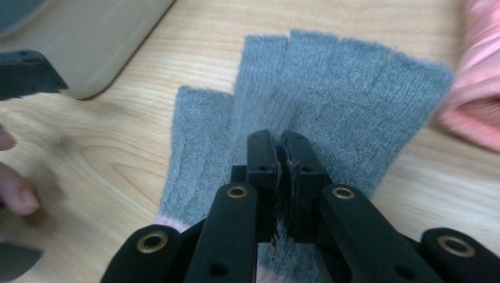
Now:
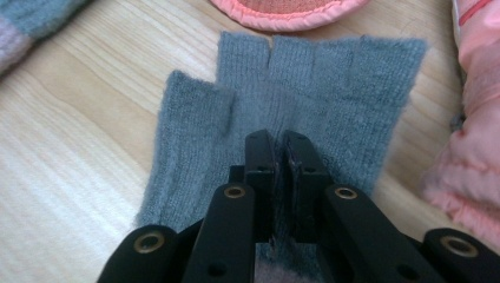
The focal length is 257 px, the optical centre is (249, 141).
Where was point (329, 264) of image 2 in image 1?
on the gripper
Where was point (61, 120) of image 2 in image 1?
out of view
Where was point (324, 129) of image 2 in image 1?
moved
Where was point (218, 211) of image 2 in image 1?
on the gripper
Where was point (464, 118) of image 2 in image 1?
out of view
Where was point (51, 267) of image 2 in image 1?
out of view
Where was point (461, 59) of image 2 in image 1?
out of view
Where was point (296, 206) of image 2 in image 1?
on the gripper
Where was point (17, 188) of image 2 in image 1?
out of view
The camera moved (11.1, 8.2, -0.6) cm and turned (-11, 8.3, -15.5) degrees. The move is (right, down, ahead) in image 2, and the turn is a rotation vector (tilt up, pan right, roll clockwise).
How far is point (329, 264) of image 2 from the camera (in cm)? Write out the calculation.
In image 1: it moves with the camera, so can't triangulate
Depth by eye ≈ 6.6 cm
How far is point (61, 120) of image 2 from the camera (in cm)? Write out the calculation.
In image 1: out of view, so can't triangulate
Depth by eye ≈ 12.7 cm
